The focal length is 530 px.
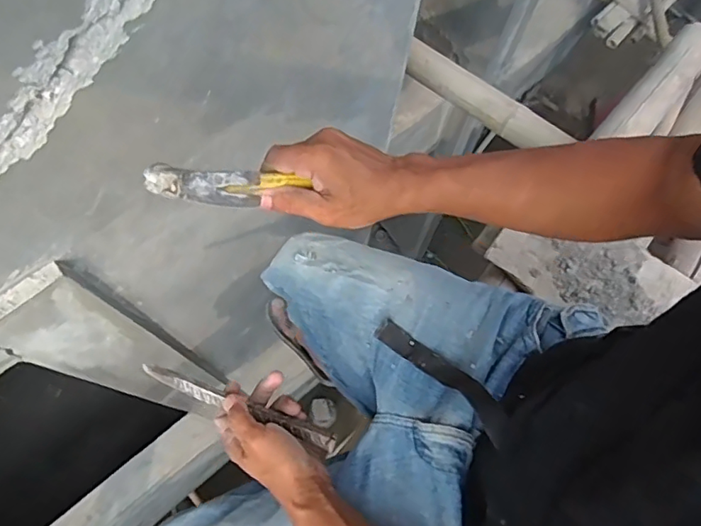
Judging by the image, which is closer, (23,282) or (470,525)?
(470,525)

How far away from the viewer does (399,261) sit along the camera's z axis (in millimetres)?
654

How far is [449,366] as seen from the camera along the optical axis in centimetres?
55.1

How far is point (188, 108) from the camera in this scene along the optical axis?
0.538m

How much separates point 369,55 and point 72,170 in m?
0.385

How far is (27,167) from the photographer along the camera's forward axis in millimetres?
455

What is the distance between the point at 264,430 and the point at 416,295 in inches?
8.96

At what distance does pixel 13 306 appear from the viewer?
55.7cm

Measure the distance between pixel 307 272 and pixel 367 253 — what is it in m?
0.081

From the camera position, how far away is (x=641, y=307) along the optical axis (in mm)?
731

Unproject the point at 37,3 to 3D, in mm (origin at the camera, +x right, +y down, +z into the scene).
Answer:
(-209, -173, 357)

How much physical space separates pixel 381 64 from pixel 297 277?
1.015 ft

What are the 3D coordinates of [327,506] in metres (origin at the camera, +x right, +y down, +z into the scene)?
(-0.020, 0.215, 0.471)

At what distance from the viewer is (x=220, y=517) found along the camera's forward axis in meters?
0.535

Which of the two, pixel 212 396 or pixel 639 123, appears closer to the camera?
pixel 212 396

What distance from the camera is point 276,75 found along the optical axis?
596 millimetres

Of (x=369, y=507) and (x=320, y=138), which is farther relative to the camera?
(x=369, y=507)

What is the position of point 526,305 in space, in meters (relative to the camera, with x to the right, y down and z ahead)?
(0.196, 0.048, 0.594)

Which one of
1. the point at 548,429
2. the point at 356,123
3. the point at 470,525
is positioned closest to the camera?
the point at 548,429

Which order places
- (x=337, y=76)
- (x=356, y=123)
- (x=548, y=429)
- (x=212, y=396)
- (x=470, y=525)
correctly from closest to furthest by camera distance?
(x=548, y=429) < (x=470, y=525) < (x=212, y=396) < (x=337, y=76) < (x=356, y=123)

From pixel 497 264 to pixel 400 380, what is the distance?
0.842 feet

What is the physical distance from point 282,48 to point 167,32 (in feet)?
0.483

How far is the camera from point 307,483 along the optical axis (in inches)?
18.86
